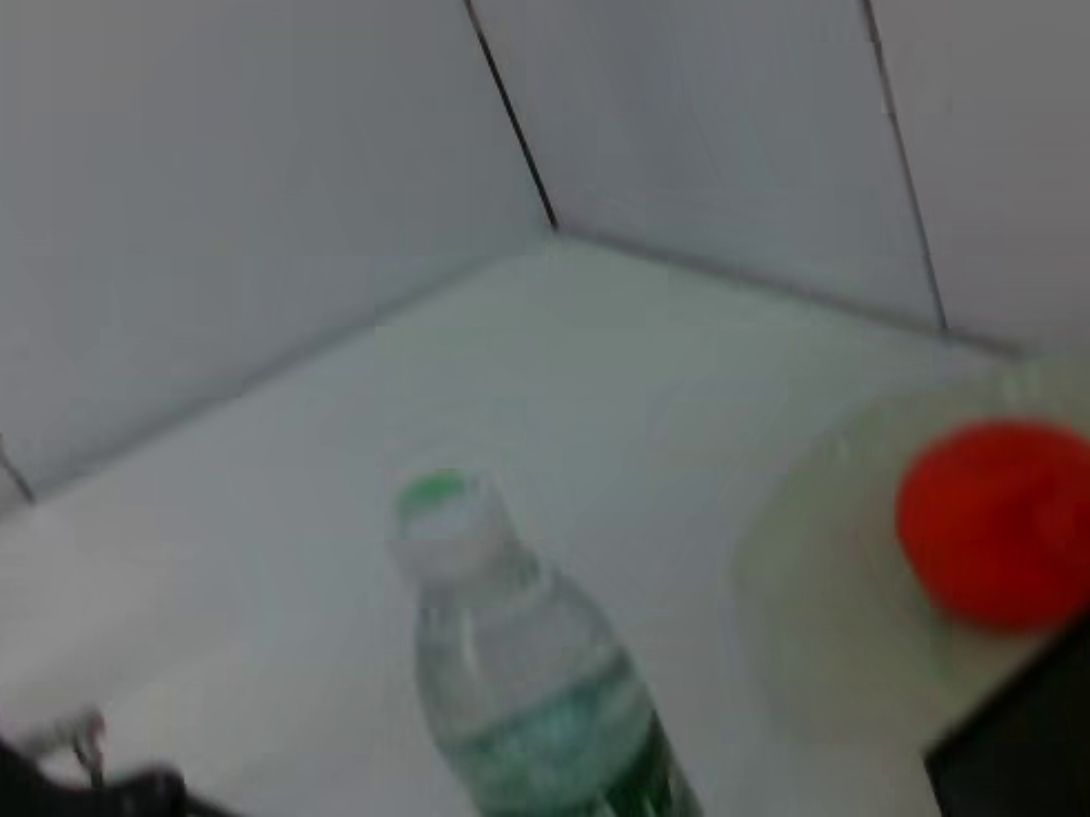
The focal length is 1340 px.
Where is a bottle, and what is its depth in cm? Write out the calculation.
Location: (538, 707)
Endpoints: (437, 745), (616, 638)
Apparent size = sqrt((616 - 437)^2 + (745 - 638)^2) = 209 px
True size: about 5.9 cm
Distance = focal length * true size / apparent size = 1340 * 5.9 / 209 = 37.8 cm
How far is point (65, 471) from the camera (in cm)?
88.0
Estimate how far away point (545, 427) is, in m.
0.792
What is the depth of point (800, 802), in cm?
47.4
